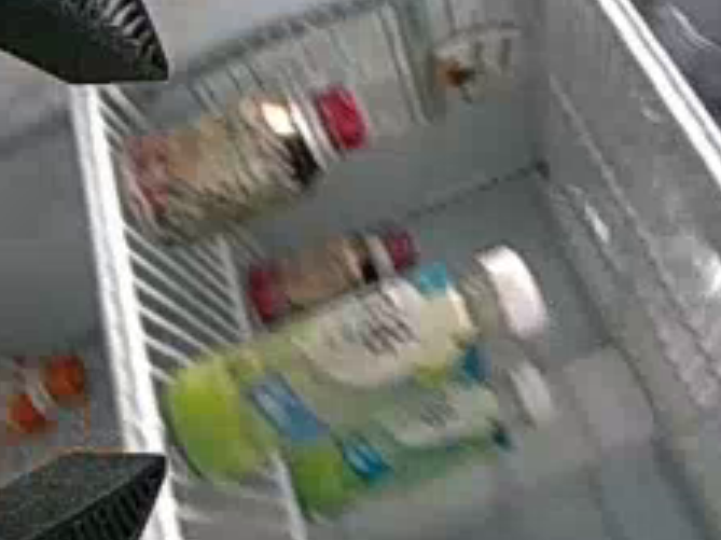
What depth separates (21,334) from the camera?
622 millimetres

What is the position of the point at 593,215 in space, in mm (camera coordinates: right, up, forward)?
(192, 45, 565)

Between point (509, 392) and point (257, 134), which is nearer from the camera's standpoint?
point (257, 134)

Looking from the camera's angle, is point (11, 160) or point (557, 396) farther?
point (557, 396)

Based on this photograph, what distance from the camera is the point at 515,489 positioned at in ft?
1.919

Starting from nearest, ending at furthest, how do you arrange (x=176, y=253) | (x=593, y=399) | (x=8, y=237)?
(x=176, y=253) → (x=8, y=237) → (x=593, y=399)

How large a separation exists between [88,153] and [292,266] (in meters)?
0.195

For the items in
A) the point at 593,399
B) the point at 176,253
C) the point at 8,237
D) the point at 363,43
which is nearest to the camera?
the point at 176,253

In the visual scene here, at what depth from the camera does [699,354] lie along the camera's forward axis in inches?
16.72

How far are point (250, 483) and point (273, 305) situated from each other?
14.7 cm

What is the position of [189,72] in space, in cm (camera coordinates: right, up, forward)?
(-10.7, 12.5, 45.3)

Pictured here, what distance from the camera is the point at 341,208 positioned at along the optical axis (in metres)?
0.640

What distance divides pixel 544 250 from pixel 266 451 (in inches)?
16.28

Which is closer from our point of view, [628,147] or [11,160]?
[628,147]

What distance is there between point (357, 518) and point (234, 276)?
23.5 cm

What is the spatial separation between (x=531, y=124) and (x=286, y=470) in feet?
1.180

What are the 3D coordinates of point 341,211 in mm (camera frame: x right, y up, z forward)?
(-16, 53, 643)

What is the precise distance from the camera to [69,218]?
522mm

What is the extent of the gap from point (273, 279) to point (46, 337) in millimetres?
232

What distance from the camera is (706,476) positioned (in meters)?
0.532

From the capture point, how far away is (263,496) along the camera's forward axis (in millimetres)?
422

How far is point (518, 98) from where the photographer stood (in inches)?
22.52

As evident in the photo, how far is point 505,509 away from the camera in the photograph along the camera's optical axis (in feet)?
1.912
